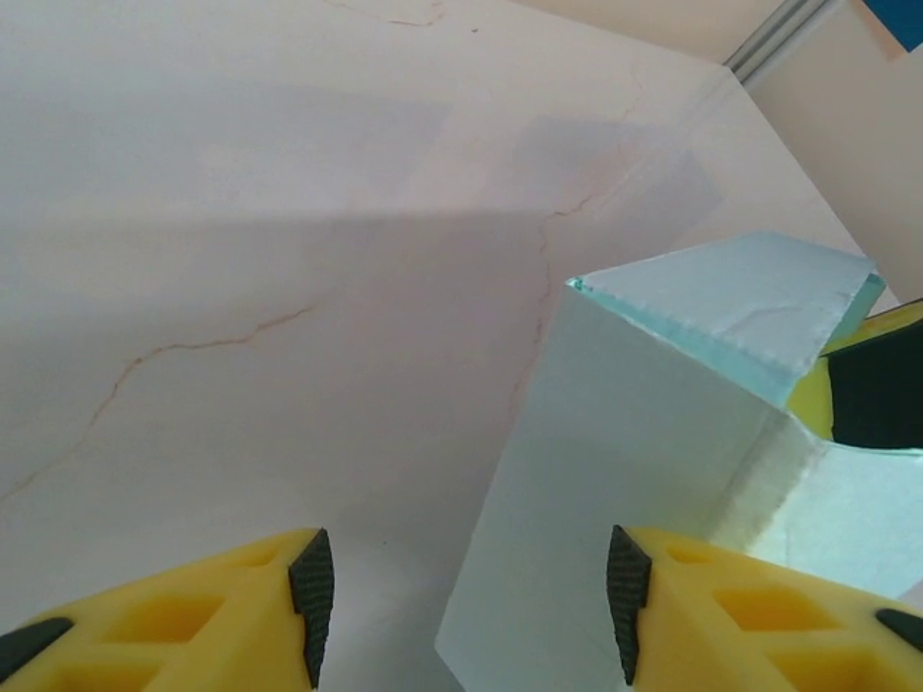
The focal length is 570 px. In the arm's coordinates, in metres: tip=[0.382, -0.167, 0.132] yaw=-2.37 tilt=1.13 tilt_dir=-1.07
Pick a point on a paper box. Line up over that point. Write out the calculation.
Paper box: at (649, 476)
Going straight down, the gripper lands at: (294, 643)
Gap right in the image ≈ 0.026 m
Gap up in the image ≈ 0.012 m
Image right, in the arm's axes = (cos(yaw), sin(yaw)) = (cos(-2.37), sin(-2.37)) = (-0.717, -0.697)
Image up, in the arm's axes = (-sin(yaw), cos(yaw)) = (0.697, -0.717)
Move = gap right · image right + gap up · image up = 0.026 · (-0.717, -0.697) + 0.012 · (0.697, -0.717) = (-0.010, -0.027) m
New position = tip + move = (0.382, -0.167) + (-0.010, -0.027) = (0.372, -0.194) m
Distance to move = √((-0.010)² + (-0.027)²) = 0.029 m
Lined up before moving (within 0.02 m)? 0.029 ≥ 0.02, so no
